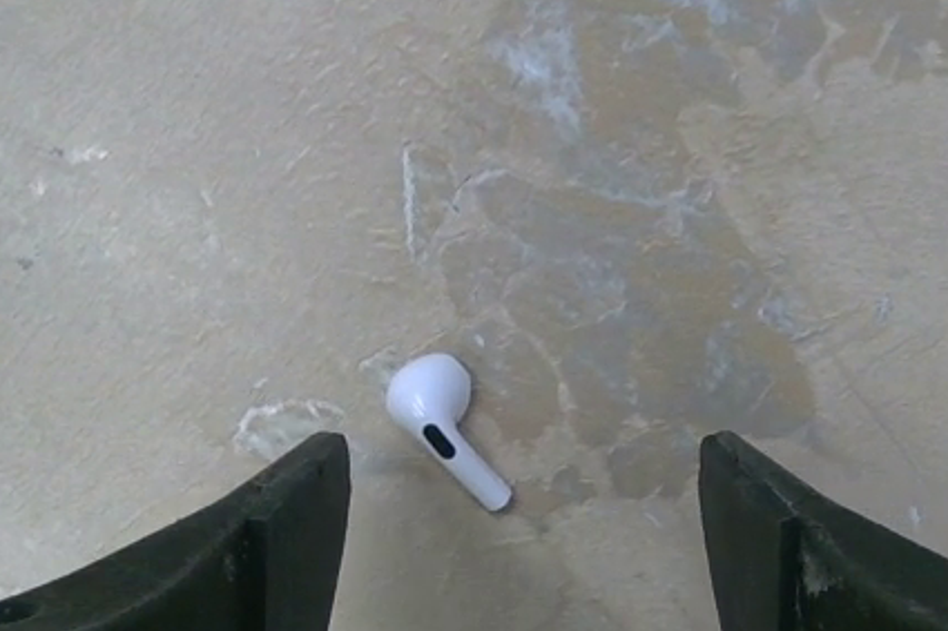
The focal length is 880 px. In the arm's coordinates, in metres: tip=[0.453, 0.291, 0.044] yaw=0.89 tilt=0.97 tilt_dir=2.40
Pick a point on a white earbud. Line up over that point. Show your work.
White earbud: at (429, 395)
Spot straight below the gripper: (513, 446)
Gap right in the picture ~ -0.017 m
Gap up in the picture ~ 0.010 m
Picture right, in the arm's axes = (cos(yaw), sin(yaw)) = (cos(0.89), sin(0.89)) = (0.629, 0.777)
Picture up, in the arm's axes = (-sin(yaw), cos(yaw)) = (-0.777, 0.629)
Move = gap right * picture right + gap up * picture up = -0.017 * (0.629, 0.777) + 0.010 * (-0.777, 0.629) = (-0.018, -0.007) m
Target = tip + move = (0.453, 0.291) + (-0.018, -0.007) = (0.435, 0.284) m
Distance to move = sqrt((-0.018)**2 + (-0.007)**2) = 0.019 m
Lined up before the move (within 0.02 m)? 0.019 < 0.02, so yes
